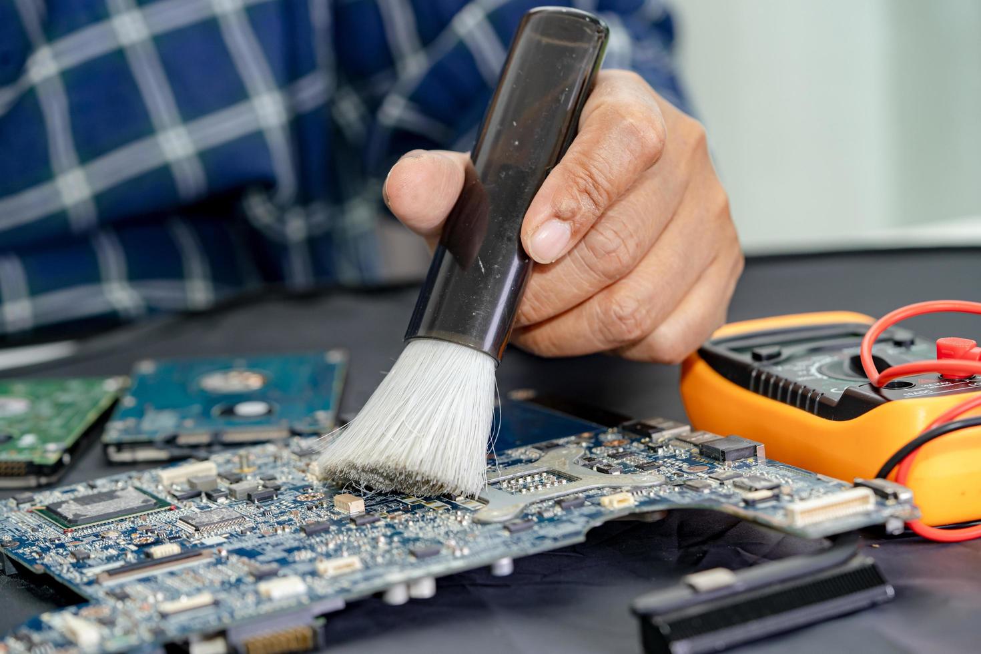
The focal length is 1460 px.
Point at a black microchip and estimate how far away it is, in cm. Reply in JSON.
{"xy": [101, 506], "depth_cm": 41.8}
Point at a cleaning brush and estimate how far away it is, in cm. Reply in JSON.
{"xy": [476, 277], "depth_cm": 42.6}
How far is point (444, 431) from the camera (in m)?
0.404
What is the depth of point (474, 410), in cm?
41.1
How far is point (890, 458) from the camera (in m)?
0.392
